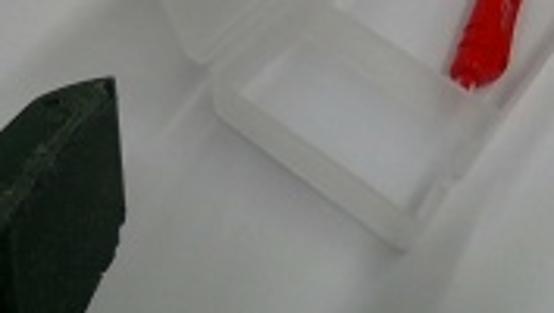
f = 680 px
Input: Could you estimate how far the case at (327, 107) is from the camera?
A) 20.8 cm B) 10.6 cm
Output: A)
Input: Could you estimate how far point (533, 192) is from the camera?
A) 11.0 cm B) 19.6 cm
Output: B)
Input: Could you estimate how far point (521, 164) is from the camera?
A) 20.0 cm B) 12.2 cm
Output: A)
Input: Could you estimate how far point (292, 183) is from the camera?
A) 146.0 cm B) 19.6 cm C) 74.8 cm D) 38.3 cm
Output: B)
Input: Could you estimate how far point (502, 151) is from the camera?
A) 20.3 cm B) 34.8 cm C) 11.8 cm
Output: A)
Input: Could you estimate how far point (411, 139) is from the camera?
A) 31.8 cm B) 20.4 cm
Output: B)
